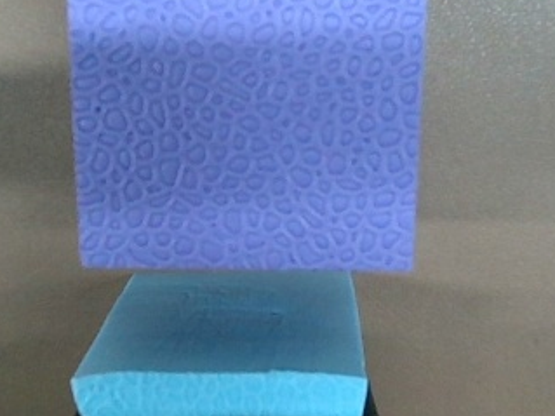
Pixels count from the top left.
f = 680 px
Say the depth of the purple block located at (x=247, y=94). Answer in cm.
The purple block located at (x=247, y=94) sits about 11.1 centimeters away.

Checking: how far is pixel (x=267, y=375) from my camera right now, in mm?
It's about 127 millimeters away.

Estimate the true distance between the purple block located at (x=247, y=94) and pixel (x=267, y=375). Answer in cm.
roughly 5.2 centimeters

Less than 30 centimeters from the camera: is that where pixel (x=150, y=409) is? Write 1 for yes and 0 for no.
1

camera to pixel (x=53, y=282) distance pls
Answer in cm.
I'd estimate 18.6 centimeters.

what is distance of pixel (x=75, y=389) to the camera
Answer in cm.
12.8 centimeters, roughly.

